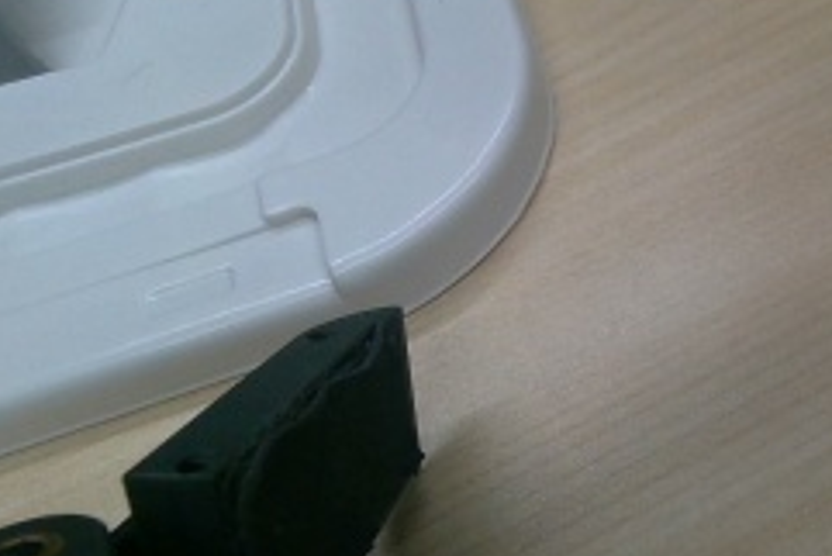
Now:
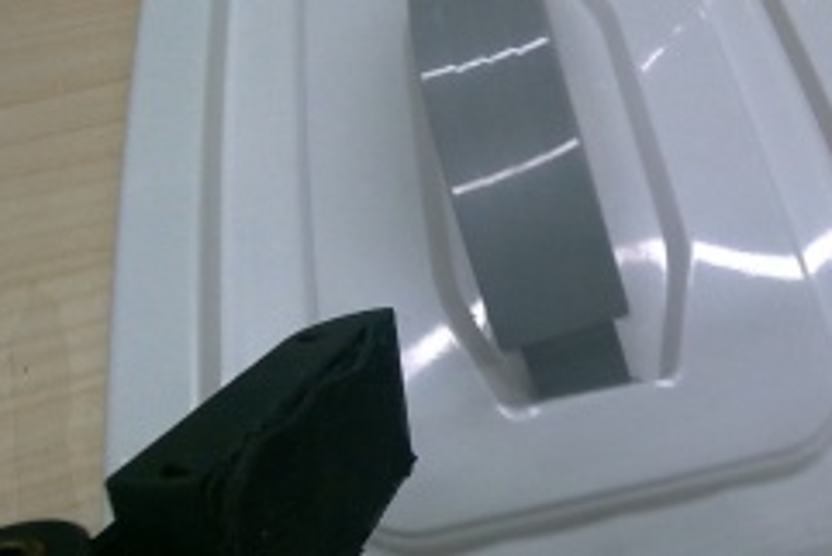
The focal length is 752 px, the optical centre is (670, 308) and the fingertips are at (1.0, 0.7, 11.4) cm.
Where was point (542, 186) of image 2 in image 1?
out of view
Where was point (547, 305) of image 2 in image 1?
out of view
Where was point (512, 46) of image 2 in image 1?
out of view
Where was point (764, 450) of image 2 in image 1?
[189, 111]
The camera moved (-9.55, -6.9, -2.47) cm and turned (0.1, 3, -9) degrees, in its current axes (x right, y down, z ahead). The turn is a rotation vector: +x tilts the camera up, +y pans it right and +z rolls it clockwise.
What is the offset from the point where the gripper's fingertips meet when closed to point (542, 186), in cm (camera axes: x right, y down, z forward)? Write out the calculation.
Same point in image 1: out of view, so can't triangulate
Depth by eye ≈ 12.8 cm
Right of the camera = (x - centre x) · depth / focal length = (542 - 670) · 12.8 / 752 = -2.2 cm
Down from the camera = (y - centre y) · depth / focal length = (186 - 308) · 12.8 / 752 = -2.1 cm
From the fingertips = (right, down, depth) - fingertips = (-2.2, -2.1, 12.8) - (1.0, 0.7, 11.4) = (-3.2, -2.8, 1.4) cm
Between the fingers? no
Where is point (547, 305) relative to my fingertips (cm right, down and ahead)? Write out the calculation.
Same point in image 1: out of view, so can't triangulate
Depth by eye ≈ 13.2 cm
Right of the camera = (x - centre x) · depth / focal length = (547 - 670) · 13.2 / 752 = -2.2 cm
Down from the camera = (y - centre y) · depth / focal length = (305 - 308) · 13.2 / 752 = -0.1 cm
From the fingertips = (right, down, depth) - fingertips = (-2.2, -0.1, 13.2) - (1.0, 0.7, 11.4) = (-3.2, -0.8, 1.8) cm
Between the fingers? no
